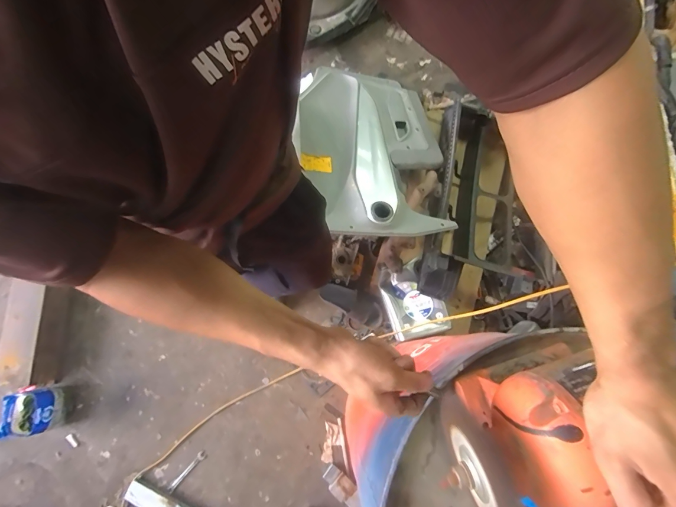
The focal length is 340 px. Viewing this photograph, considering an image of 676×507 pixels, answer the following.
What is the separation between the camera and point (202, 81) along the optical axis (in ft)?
0.668

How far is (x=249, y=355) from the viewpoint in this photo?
1.365 metres

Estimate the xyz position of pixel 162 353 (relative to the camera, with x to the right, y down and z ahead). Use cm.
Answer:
(-69.4, 39.5, 136.1)

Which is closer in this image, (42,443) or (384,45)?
(42,443)

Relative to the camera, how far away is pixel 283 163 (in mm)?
544

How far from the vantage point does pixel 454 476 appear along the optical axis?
34.5 cm

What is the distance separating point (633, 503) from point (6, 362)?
1659 mm

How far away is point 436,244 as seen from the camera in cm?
119.6

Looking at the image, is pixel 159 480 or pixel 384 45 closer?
pixel 159 480

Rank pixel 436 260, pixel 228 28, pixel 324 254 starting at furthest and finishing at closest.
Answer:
pixel 436 260, pixel 324 254, pixel 228 28

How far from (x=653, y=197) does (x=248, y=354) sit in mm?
1349

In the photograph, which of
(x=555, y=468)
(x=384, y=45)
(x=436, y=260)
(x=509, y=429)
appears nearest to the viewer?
(x=555, y=468)

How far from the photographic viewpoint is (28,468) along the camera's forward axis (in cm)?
125.7

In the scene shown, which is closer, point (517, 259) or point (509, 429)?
point (509, 429)

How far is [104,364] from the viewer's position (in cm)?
133.3

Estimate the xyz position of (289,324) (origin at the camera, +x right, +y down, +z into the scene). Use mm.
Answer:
(-52, 76, 372)

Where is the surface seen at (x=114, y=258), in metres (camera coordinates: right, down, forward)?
(-0.217, 0.005, 0.335)

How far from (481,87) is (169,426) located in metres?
1.506

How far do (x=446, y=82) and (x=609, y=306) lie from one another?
5.603ft

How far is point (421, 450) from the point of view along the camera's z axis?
1.539 ft

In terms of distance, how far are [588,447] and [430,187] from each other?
1085 mm

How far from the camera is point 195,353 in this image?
1366 millimetres

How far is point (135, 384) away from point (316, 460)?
29.44 inches
